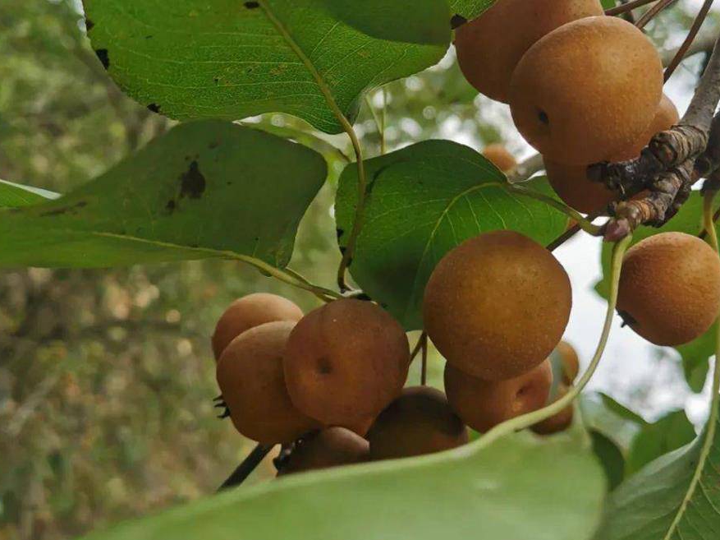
How long is it, the cluster of pears at x=370, y=360, in millimetres? A rough figure will do. Return JSON.
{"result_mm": 67}
Can you measure the twig at x=245, y=467 to the unripe pear at x=497, y=304, in millimetres? A rough figure will do. Return JSON.
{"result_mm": 78}
When you look at this picture and think about how far things are from the camera, which would you say is nearer, the twig at x=245, y=467 or the unripe pear at x=497, y=304? Return JSON.
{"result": "unripe pear"}
The green leaf at x=431, y=218 and the brown pear at x=587, y=89: which one is nearer to the camera? Return JSON.
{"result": "brown pear"}
